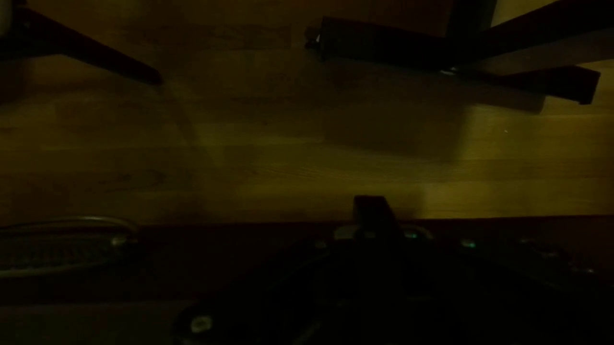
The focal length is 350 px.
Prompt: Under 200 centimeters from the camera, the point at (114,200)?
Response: yes

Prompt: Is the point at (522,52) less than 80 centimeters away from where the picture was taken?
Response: yes

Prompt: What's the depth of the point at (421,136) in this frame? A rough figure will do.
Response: around 88 centimeters

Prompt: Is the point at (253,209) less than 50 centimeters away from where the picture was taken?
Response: no

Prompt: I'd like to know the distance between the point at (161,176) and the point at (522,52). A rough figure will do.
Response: around 79 centimeters

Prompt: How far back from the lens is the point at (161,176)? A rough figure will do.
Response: around 88 centimeters

